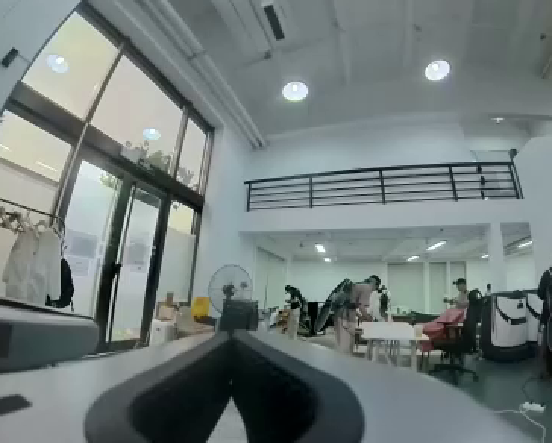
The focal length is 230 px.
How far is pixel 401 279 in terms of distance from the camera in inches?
308.81

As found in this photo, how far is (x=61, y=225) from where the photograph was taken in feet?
5.508

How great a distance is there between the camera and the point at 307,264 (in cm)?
857.1

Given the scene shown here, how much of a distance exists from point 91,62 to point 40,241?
2.552m

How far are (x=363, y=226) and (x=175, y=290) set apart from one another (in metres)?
3.806

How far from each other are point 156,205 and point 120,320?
1824 mm

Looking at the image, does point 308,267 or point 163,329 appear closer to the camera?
point 163,329

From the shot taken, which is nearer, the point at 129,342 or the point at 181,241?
the point at 129,342

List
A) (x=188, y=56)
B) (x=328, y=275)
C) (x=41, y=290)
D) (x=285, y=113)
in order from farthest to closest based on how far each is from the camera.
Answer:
(x=328, y=275) > (x=285, y=113) > (x=188, y=56) > (x=41, y=290)

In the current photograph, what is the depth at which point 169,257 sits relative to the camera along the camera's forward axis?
3.528 m

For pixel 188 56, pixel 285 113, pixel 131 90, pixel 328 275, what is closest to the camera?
pixel 131 90

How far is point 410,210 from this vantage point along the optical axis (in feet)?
14.688

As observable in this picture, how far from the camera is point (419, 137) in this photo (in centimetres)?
494.9

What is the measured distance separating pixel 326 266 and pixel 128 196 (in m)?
7.138

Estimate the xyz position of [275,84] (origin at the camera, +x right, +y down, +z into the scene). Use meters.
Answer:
(0.078, -3.374, 5.181)

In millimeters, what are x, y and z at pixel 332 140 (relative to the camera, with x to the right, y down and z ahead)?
(1433, -1970, 5502)

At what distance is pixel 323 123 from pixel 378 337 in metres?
5.276

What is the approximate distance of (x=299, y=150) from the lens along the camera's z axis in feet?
18.578

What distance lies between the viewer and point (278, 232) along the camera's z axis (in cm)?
524.2

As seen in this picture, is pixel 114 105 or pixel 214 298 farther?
pixel 214 298

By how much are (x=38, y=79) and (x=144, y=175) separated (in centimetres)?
191.9

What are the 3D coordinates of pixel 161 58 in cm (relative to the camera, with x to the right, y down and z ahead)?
(-182.7, -278.9, 304.2)

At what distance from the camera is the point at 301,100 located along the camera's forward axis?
566.5 centimetres
